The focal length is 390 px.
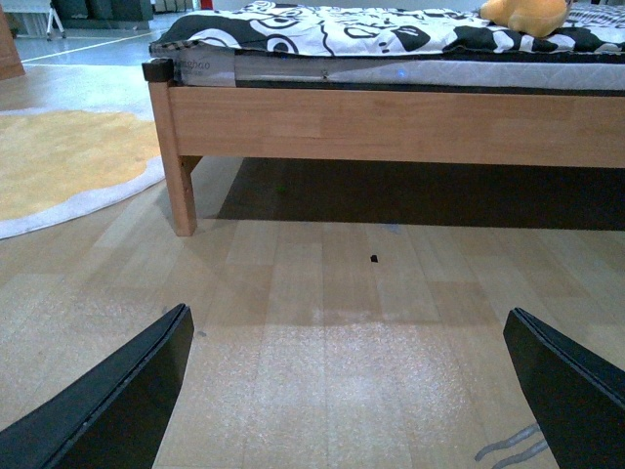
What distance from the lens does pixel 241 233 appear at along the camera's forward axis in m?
1.100

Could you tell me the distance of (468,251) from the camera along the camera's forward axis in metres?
1.043

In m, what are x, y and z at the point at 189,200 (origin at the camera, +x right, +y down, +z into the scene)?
(-0.328, -0.106, 1.046)

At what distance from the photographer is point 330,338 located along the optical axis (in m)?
0.773

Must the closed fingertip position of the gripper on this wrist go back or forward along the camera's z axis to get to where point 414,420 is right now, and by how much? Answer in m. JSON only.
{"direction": "forward", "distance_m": 0.518}

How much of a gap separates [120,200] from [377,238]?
829 mm

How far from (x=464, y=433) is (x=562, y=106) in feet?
2.327

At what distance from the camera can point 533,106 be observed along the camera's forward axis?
0.842 meters

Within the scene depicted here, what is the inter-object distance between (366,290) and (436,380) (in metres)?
0.268

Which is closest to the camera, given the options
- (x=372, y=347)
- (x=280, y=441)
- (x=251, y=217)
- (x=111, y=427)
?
(x=111, y=427)

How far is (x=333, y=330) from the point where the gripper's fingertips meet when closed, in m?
0.709

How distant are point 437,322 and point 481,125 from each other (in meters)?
0.449

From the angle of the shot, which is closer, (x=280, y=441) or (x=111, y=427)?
(x=111, y=427)

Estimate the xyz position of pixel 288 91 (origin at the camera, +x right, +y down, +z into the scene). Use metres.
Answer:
(-0.051, -0.324, 0.847)

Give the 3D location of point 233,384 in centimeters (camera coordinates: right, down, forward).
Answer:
(-13.5, 24.9, 67.1)

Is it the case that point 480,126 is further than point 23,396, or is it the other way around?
point 480,126

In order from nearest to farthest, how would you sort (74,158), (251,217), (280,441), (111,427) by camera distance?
(111,427) → (280,441) → (251,217) → (74,158)

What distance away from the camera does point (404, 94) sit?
2.769ft

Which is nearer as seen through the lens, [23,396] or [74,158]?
[23,396]

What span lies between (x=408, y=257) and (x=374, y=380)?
1.346 ft

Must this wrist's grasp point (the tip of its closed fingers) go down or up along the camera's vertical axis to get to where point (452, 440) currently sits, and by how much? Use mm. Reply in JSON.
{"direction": "down", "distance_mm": 286}

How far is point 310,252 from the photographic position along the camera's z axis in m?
1.032

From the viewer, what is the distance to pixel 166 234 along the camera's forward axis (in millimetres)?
1084

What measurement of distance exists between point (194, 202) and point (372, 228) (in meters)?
0.544

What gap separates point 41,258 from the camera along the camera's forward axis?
0.977 m

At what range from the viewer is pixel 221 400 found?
2.114ft

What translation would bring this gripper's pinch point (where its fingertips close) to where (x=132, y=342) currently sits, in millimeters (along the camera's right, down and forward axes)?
(-47, 1, -19)
